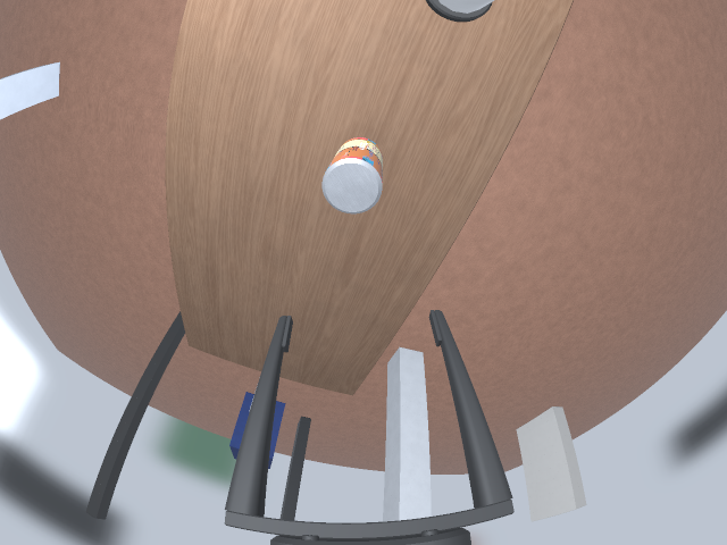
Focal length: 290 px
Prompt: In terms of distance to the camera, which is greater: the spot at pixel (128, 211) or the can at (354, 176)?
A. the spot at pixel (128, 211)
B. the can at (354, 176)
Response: A.

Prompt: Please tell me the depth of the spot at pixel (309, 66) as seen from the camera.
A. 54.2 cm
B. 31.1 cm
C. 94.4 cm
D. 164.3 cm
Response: B.

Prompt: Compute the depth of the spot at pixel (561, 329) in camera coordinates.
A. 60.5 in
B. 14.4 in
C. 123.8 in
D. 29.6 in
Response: A.

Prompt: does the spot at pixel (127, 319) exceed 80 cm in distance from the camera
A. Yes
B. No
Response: A.

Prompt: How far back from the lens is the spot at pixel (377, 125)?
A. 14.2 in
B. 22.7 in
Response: A.

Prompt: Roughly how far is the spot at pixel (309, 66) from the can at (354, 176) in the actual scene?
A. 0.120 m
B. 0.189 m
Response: B.

